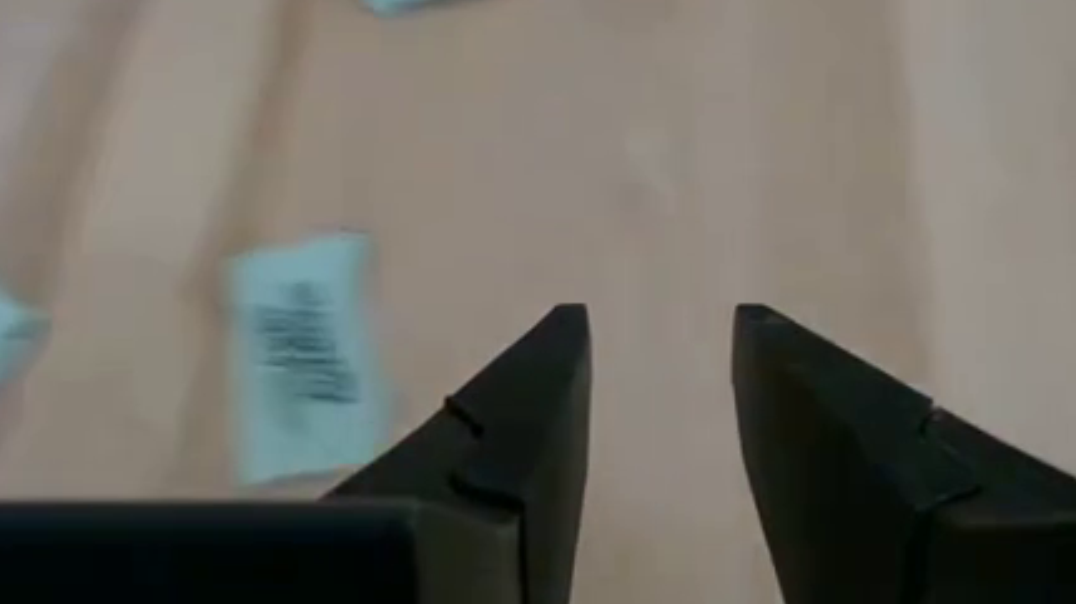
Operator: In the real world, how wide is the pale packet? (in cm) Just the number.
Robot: 4
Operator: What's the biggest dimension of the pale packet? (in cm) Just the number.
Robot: 6
